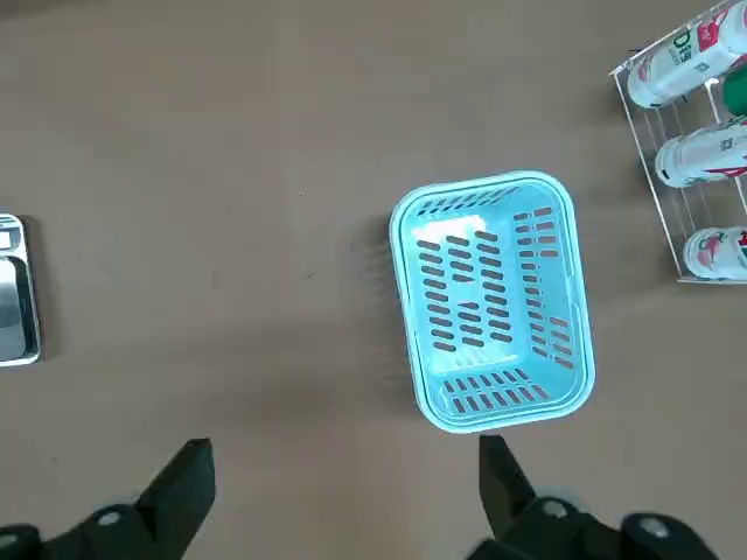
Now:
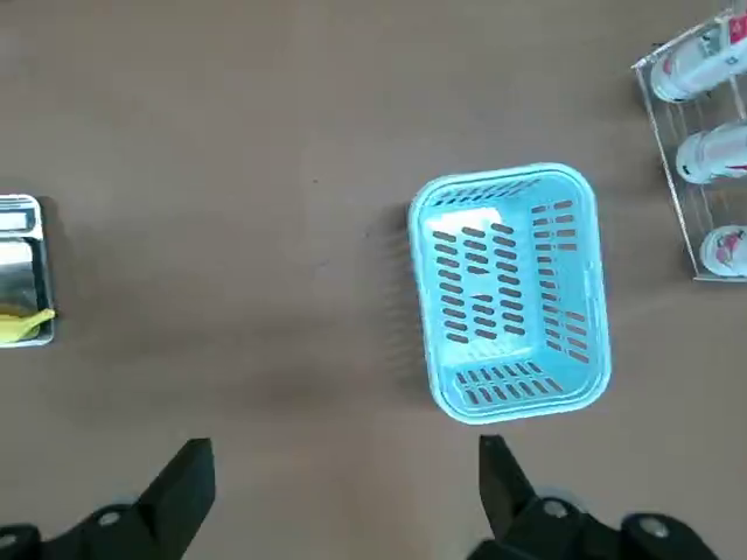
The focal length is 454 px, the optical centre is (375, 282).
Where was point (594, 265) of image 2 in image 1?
[575, 270]
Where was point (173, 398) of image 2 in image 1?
[161, 413]
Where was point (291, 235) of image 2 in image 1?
[276, 247]
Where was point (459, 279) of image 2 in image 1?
[444, 287]
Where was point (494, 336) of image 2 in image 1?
[481, 344]
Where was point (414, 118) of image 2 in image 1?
[396, 129]
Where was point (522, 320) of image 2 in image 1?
[508, 327]
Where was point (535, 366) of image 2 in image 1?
[522, 373]
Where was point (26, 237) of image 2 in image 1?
[9, 256]
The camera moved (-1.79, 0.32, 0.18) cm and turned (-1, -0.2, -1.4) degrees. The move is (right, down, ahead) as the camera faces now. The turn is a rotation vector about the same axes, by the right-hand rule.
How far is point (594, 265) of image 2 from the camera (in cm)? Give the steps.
Match in image 1: (575, 270)
Lens distortion: small
With the camera's turn undone = (575, 270) rotated by (1, 0.2, 1.4) degrees = (577, 267)
Shift in x = 577 - 594 = -17 px
Pixels from centre = 577 - 375 = 202 px
Depth = (focal length * move right - pixels from centre * move ahead) / shift = (454 * (-1.79) - 202 * 0.18) / (-17) = (-812.66 - 36.36) / (-17) = -849.02 / (-17) = 49.9 cm
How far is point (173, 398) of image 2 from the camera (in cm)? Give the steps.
Match in image 1: (161, 413)
Lens distortion: small
With the camera's turn undone = (161, 413) rotated by (1, 0.2, 1.4) degrees = (161, 399)
Shift in x = 161 - 173 = -12 px
Pixels from centre = 161 - 375 = -214 px
Depth = (focal length * move right - pixels from centre * move ahead) / shift = (454 * (-1.79) - (-214) * 0.18) / (-12) = (-812.66 - (-38.52)) / (-12) = -774.14 / (-12) = 64.5 cm
